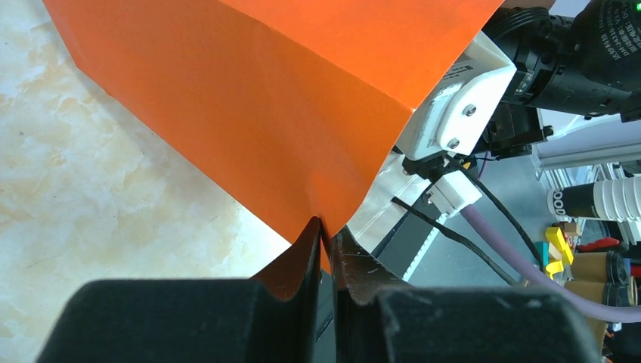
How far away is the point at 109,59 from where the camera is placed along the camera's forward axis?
0.648ft

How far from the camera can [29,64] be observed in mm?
237

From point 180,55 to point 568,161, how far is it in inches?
33.95

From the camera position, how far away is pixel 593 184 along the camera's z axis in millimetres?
712

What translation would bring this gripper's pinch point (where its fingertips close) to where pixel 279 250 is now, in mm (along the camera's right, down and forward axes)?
(-49, 54, 197)

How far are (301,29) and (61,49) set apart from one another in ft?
0.844

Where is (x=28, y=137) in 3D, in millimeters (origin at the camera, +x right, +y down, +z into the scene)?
(-214, -32, 233)

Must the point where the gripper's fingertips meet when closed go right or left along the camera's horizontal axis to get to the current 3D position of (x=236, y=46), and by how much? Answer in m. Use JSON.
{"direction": "left", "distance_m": 0.030}

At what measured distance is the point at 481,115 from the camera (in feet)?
0.487

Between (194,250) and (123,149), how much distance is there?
0.105 meters

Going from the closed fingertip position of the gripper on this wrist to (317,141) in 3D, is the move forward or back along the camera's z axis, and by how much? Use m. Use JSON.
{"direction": "back", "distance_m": 0.036}

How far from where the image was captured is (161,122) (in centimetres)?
19.9

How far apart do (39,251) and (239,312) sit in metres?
0.281

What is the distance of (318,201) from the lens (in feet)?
0.437

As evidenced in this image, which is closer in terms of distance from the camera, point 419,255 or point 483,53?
point 483,53

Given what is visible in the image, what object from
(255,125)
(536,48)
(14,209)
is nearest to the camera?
(255,125)

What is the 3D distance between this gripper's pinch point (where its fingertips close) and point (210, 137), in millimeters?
73

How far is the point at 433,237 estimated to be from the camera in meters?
0.501

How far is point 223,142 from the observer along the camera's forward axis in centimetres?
15.9

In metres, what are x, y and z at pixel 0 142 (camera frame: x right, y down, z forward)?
(-0.225, -0.027, 0.224)

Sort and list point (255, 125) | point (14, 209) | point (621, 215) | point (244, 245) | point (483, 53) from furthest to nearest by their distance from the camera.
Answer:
point (621, 215) → point (244, 245) → point (14, 209) → point (483, 53) → point (255, 125)

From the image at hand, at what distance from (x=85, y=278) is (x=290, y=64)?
24.8 centimetres

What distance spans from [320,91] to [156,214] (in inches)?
9.26

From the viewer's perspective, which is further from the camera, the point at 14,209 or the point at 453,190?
the point at 14,209

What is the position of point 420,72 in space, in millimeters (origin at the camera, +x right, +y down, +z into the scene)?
(27, -31, 92)

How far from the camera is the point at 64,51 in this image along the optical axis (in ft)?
0.823
